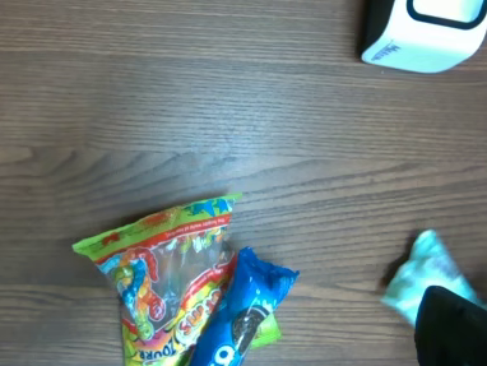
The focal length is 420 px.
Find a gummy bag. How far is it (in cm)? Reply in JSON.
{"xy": [163, 258], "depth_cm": 32.8}
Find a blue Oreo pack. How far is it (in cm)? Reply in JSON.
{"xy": [263, 281], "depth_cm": 34.2}
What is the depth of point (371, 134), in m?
0.410
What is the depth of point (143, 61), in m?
0.388
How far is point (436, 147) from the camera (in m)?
0.417
